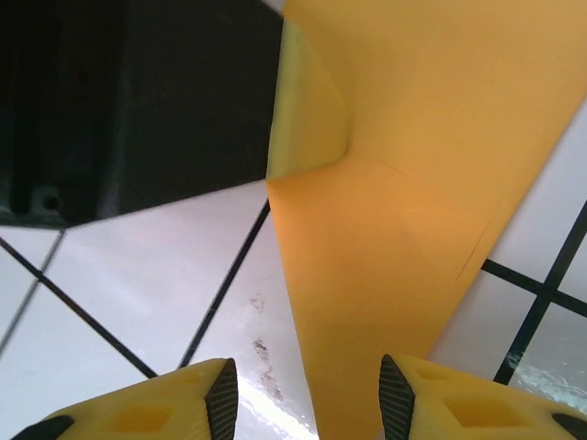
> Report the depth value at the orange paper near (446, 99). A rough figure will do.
14 cm
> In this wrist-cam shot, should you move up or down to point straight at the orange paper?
up
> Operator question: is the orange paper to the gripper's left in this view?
nope
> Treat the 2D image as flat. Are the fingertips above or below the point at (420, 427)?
above
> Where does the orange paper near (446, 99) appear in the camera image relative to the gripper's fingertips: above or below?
above
